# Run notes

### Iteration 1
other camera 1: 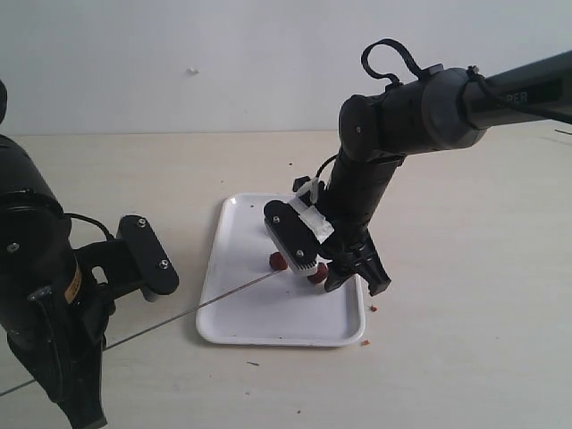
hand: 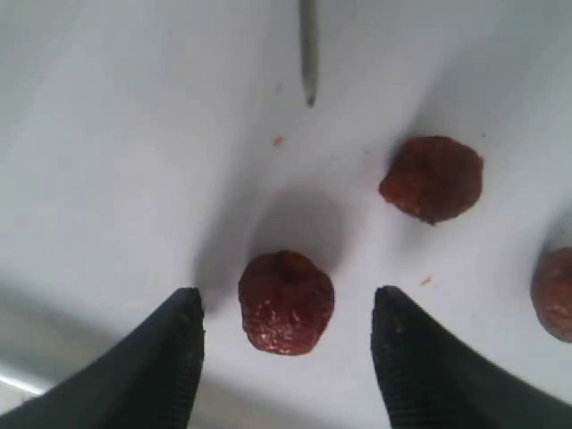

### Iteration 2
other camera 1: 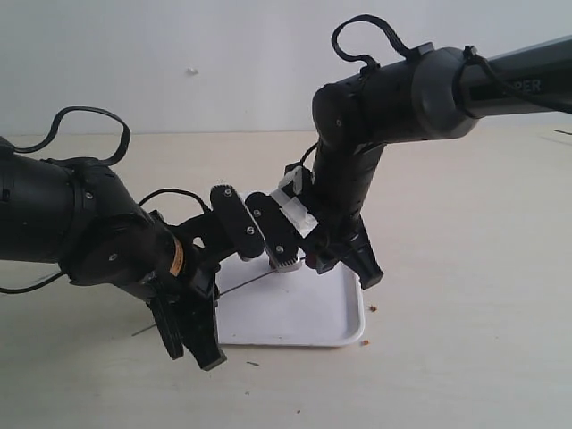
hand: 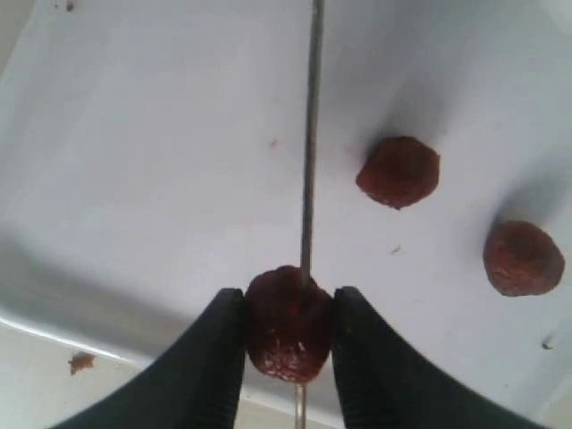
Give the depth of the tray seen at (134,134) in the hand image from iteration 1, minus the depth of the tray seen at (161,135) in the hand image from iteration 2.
-2.5 centimeters

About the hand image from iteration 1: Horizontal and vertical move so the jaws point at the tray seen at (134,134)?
Left by 4.0 centimeters; up by 4.9 centimeters

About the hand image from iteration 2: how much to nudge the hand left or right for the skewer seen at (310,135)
Right by 0.8 centimeters

